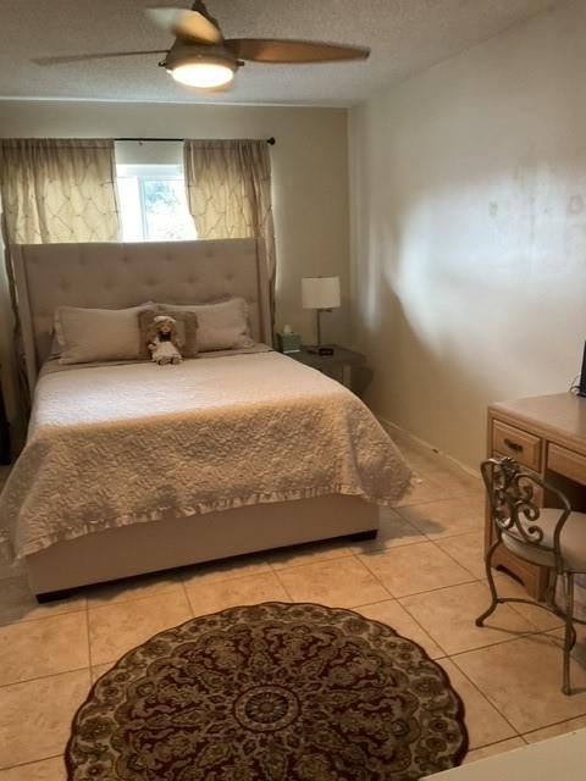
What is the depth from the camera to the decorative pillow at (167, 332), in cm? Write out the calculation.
Edge pixels: (139, 335), (197, 335)
True size across the line of sight ≈ 39.9 cm
Size in the image = 197 - 139 = 58 px
Focal length ≈ 650 px
Distance = focal length · true size / size in the image = 650 · 39.9 / 58 = 447.2 cm
